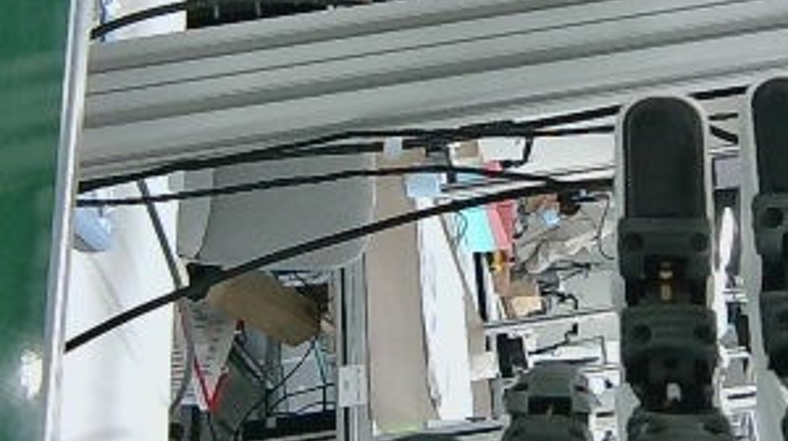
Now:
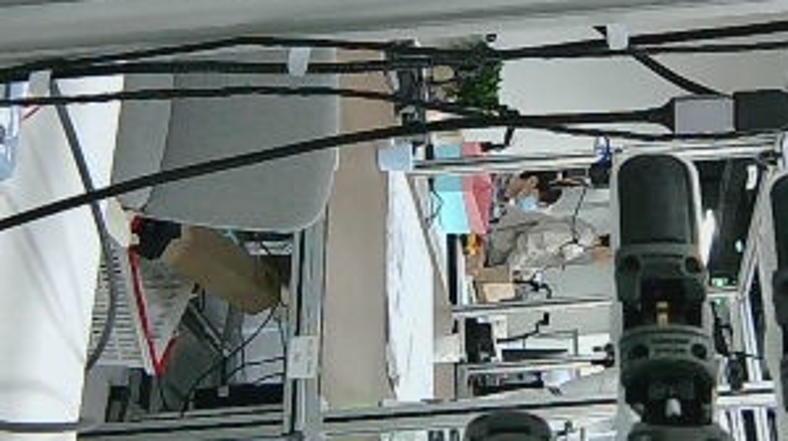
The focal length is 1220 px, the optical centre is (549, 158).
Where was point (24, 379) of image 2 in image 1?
[116, 426]
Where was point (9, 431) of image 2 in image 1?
out of view
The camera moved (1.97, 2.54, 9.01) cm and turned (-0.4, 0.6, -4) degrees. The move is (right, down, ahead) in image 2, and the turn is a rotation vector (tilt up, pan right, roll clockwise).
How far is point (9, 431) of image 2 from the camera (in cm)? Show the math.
In image 1: out of view, so can't triangulate
Depth by eye ≈ 95.8 cm
